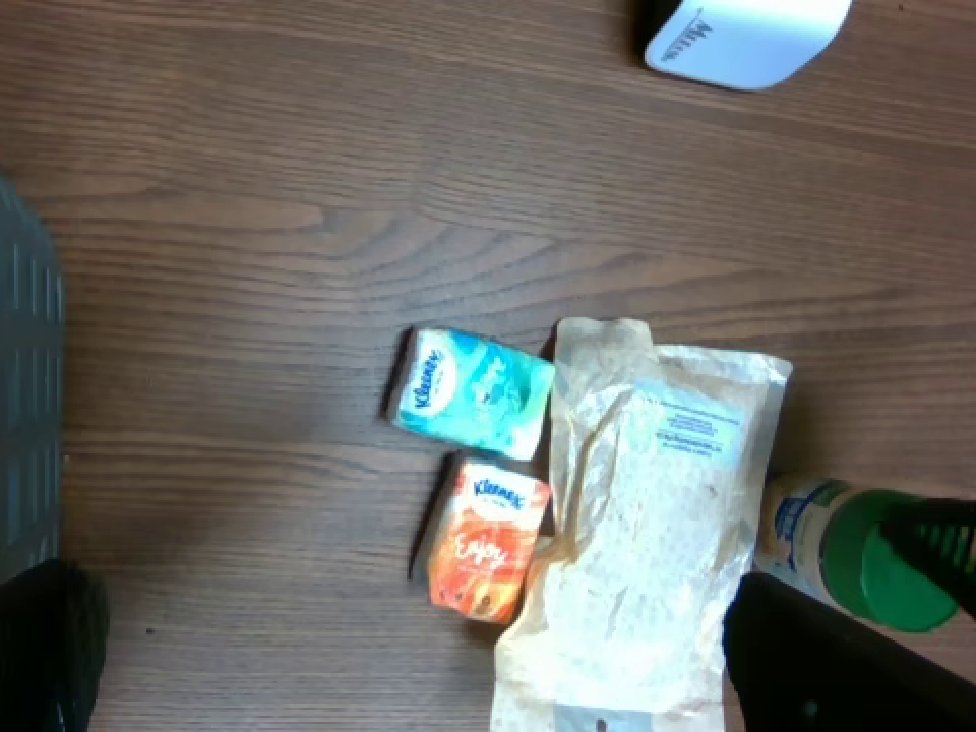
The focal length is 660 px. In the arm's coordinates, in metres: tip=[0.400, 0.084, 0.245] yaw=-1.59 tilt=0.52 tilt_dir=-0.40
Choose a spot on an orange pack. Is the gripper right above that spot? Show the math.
Orange pack: at (476, 550)
Going straight down, the gripper lands at: (307, 442)
Offset right in the picture: about 0.083 m
Offset up in the picture: about -0.052 m
Picture right, in the arm's axes = (cos(yaw), sin(yaw)) = (cos(-1.59), sin(-1.59)) = (-0.019, -1.000)
Picture up, in the arm's axes = (-sin(yaw), cos(yaw)) = (1.000, -0.019)
Move = offset right * picture right + offset up * picture up = 0.083 * (-0.019, -1.000) + (-0.052) * (1.000, -0.019) = (-0.054, -0.082) m
New position = tip + move = (0.400, 0.084) + (-0.054, -0.082) = (0.346, 0.002) m
Length of the move = sqrt((-0.054)^2 + (-0.082)^2) = 0.098 m
Lined up (within 0.02 m)? 0.098 >= 0.02, so no
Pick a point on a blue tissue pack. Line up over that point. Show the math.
Blue tissue pack: at (472, 389)
Going straight down, the gripper lands at: (307, 442)
Offset right in the picture: about 0.078 m
Offset up in the picture: about 0.029 m
Picture right, in the arm's axes = (cos(yaw), sin(yaw)) = (cos(-1.59), sin(-1.59)) = (-0.019, -1.000)
Picture up, in the arm's axes = (-sin(yaw), cos(yaw)) = (1.000, -0.019)
Move = offset right * picture right + offset up * picture up = 0.078 * (-0.019, -1.000) + 0.029 * (1.000, -0.019) = (0.028, -0.079) m
New position = tip + move = (0.400, 0.084) + (0.028, -0.079) = (0.428, 0.005) m
Length of the move = sqrt(0.028^2 + (-0.079)^2) = 0.084 m
Lined up to begin with (within 0.02 m)? 0.084 >= 0.02, so no
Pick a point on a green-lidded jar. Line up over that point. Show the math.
Green-lidded jar: at (824, 552)
Going straight down, the gripper lands at: (307, 442)
Offset right in the picture: about 0.255 m
Offset up in the picture: about -0.052 m
Picture right, in the arm's axes = (cos(yaw), sin(yaw)) = (cos(-1.59), sin(-1.59)) = (-0.019, -1.000)
Picture up, in the arm's axes = (-sin(yaw), cos(yaw)) = (1.000, -0.019)
Move = offset right * picture right + offset up * picture up = 0.255 * (-0.019, -1.000) + (-0.052) * (1.000, -0.019) = (-0.057, -0.254) m
New position = tip + move = (0.400, 0.084) + (-0.057, -0.254) = (0.343, -0.170) m
Length of the move = sqrt((-0.057)^2 + (-0.254)^2) = 0.260 m
Lined up to begin with (within 0.02 m)? 0.260 >= 0.02, so no
